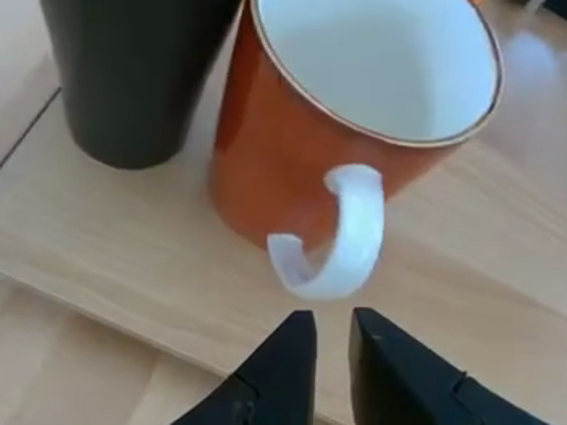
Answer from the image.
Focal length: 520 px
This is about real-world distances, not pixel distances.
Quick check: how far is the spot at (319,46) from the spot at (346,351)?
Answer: 0.143m
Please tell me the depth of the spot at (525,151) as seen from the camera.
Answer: 0.426m
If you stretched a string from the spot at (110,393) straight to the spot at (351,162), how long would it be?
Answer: 0.171m
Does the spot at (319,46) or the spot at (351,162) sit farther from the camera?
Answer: the spot at (319,46)
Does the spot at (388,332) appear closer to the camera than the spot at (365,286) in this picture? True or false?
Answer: true
